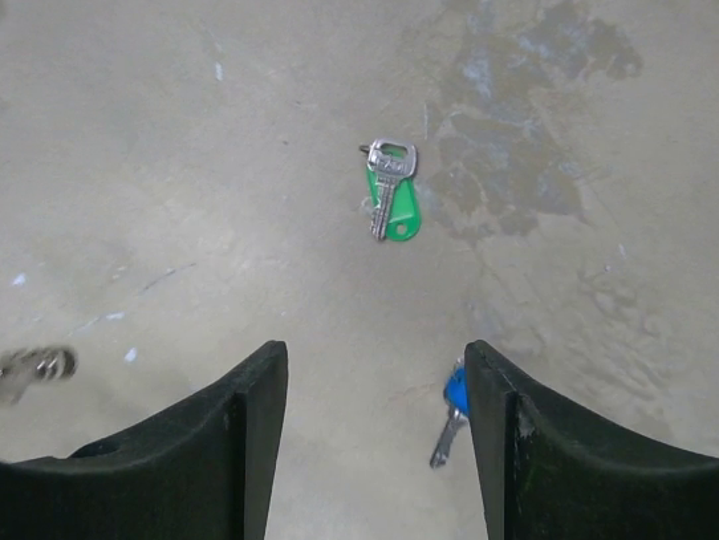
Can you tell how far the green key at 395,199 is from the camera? 27.5 cm
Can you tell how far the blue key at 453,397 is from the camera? 26.0 cm
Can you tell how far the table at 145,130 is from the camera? 28.6 cm
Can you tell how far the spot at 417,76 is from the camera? 28.4 cm
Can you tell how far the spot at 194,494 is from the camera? 7.5 cm
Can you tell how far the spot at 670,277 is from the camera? 26.6 cm
